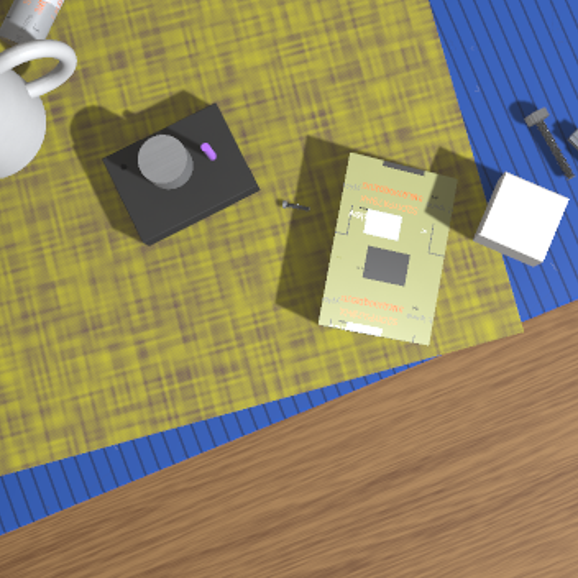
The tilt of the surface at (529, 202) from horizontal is 0°.
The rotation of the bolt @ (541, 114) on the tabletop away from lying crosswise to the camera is 62°.
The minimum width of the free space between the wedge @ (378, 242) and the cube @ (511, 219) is 1.5 centimetres.
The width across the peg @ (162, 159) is 2.8 centimetres.
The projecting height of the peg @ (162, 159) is 2.5 centimetres.
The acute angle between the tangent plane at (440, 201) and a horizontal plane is 23°.
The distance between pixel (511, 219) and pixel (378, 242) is 8.0 centimetres.
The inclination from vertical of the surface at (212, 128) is 90°.
